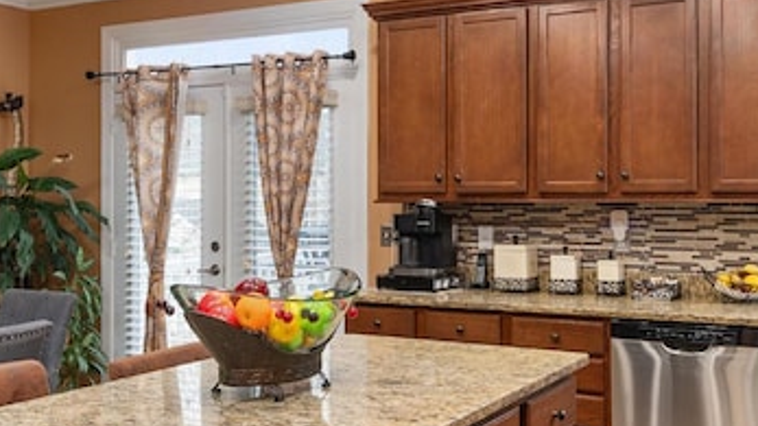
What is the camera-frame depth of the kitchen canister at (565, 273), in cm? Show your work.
Opposite edges: (565, 252), (565, 294)
Physical size across the line of sight ≈ 19.9 cm
Size in the image = 294 - 252 = 42 px
Focal length ≈ 880 px
Distance = focal length * physical size / size in the image = 880 * 19.9 / 42 = 417.0 cm
